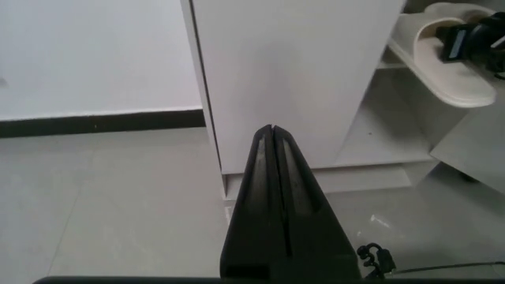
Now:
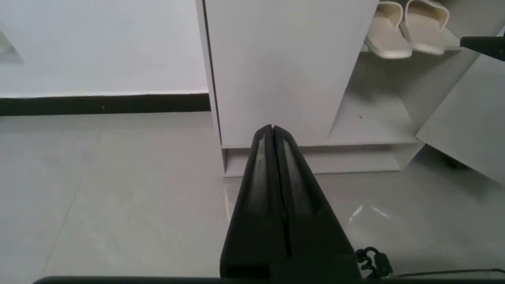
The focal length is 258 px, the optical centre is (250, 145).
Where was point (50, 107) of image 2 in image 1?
[38, 128]
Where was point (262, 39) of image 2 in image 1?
[262, 62]
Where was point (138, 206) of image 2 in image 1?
[133, 235]
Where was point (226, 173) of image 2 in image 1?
[227, 197]
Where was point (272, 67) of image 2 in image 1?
[275, 91]
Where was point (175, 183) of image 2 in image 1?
[172, 208]
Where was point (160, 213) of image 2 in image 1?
[157, 243]
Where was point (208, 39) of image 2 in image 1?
[201, 65]
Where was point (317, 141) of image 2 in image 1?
[324, 163]
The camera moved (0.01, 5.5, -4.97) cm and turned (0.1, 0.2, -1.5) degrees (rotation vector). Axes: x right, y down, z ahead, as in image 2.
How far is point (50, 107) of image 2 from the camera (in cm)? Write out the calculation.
Same point in image 1: (38, 128)
Lens distortion: small
With the camera's turn undone = (38, 128) rotated by (-0.1, -0.2, 1.5) degrees = (37, 123)
Shift in y = 123 - 107 = 16 px
Pixels from centre = 123 - 145 = -22 px
Depth = (focal length · move down - pixels from centre · move ahead) / shift = (258 · 5.5 - (-22) · (-4.97)) / 16 = (1419 - 109.34) / 16 = 1309.66 / 16 = 81.9 cm
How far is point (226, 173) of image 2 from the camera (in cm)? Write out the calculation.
Same point in image 1: (227, 197)
Lens distortion: small
With the camera's turn undone = (227, 197) rotated by (-0.1, -0.2, 1.5) degrees = (225, 197)
Shift in y = 197 - 173 = 24 px
Pixels from centre = 197 - 145 = 52 px
Depth = (focal length · move down - pixels from centre · move ahead) / shift = (258 · 5.5 - 52 · (-4.97)) / 24 = (1419 - (-258.44)) / 24 = 1677.44 / 24 = 69.9 cm
